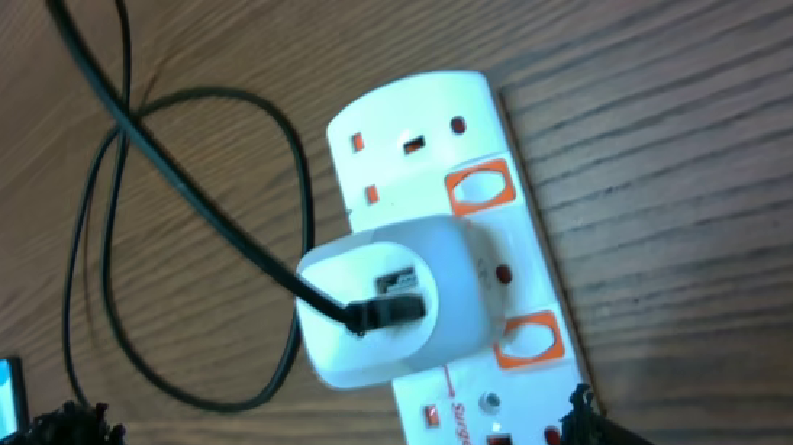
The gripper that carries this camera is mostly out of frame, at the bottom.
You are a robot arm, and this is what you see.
Work out where to send the fingers, relative to themselves, to reach the white adapter at (421, 255). I need it in centimeters. A rough figure will do. Tell me briefly. Answer: 2 centimeters right, 1 centimeter up and 5 centimeters forward, gripper frame.
